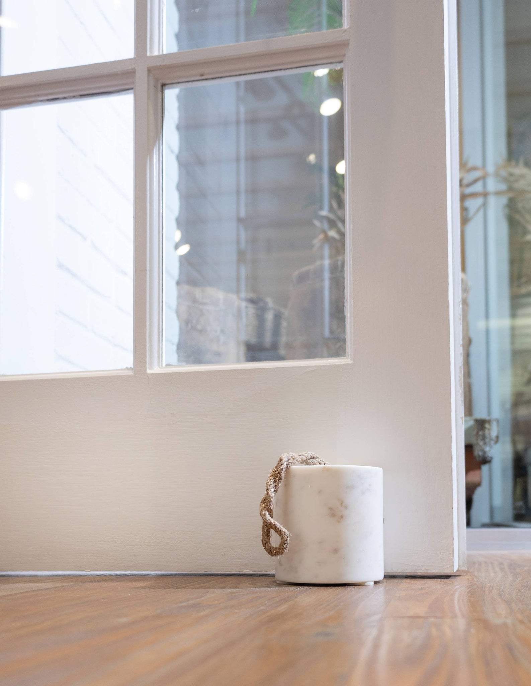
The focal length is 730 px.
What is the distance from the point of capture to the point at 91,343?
1141mm

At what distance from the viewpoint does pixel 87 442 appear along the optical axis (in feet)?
3.46

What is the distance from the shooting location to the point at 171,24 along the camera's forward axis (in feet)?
3.75

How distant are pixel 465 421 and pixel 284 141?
1.58 metres

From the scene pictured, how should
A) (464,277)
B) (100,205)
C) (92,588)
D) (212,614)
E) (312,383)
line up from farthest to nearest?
(464,277), (100,205), (312,383), (92,588), (212,614)

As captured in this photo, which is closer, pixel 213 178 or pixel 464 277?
pixel 213 178

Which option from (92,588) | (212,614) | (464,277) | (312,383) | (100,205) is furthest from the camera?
(464,277)

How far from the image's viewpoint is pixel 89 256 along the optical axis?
118 cm

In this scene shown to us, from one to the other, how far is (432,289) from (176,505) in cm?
46

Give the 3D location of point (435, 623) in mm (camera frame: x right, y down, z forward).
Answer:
(130, 214, 560)

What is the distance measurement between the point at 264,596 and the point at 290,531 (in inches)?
5.2

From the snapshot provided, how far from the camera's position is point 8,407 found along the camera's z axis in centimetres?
109

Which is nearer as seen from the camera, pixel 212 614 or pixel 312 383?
pixel 212 614

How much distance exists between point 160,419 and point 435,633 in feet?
1.93

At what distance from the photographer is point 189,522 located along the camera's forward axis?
1004 mm

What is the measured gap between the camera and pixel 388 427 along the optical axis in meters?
0.96

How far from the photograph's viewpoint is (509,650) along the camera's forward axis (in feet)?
1.51

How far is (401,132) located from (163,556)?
0.67 metres

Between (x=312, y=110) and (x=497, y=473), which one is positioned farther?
(x=497, y=473)

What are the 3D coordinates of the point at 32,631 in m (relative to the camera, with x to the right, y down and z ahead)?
(-0.17, 0.21, 0.53)

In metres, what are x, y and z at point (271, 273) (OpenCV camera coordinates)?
(0.01, -0.11, 1.20)

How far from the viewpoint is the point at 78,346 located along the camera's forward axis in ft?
3.78

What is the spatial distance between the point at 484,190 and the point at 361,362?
7.73 ft
